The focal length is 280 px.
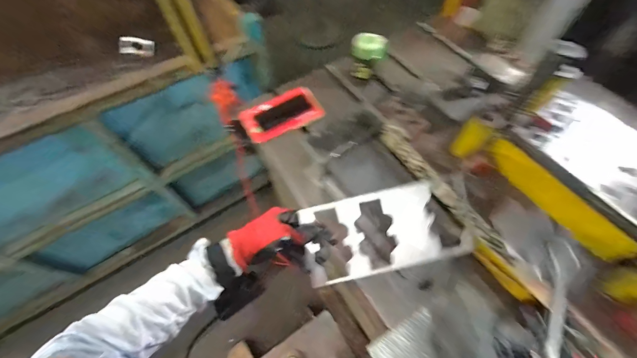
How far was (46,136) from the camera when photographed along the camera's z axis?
2.595ft

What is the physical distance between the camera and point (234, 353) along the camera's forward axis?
1241 millimetres

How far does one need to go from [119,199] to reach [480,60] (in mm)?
1356

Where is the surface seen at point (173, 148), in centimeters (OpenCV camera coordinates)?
(-59.2, -12.7, 112.6)

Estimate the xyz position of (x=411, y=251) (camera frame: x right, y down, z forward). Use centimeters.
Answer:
(14.2, 11.0, 42.2)

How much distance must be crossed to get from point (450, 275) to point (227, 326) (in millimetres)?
1118

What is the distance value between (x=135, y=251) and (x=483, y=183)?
164.0cm

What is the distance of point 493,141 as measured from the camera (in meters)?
0.47

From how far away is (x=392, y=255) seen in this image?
1.371ft

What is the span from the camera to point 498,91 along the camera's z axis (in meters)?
0.54

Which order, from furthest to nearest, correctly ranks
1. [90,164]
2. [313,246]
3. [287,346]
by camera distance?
[287,346]
[90,164]
[313,246]

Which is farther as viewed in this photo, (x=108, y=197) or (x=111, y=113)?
(x=108, y=197)

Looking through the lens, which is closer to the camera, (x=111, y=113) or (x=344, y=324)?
(x=111, y=113)

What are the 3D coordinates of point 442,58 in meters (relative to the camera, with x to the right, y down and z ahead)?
(0.413, -0.399, 0.913)

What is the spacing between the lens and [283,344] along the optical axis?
49.07 inches

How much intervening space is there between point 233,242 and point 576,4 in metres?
1.18

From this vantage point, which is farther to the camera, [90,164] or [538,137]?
[90,164]

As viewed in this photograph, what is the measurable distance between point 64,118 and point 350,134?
82.7 cm

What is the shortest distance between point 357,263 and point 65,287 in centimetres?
163.5

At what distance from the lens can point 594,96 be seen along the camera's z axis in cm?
106.1

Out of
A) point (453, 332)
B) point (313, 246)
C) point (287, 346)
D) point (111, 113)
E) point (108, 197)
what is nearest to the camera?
point (313, 246)

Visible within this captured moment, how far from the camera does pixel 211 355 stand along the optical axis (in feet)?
4.03

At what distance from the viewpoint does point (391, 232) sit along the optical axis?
1.353ft
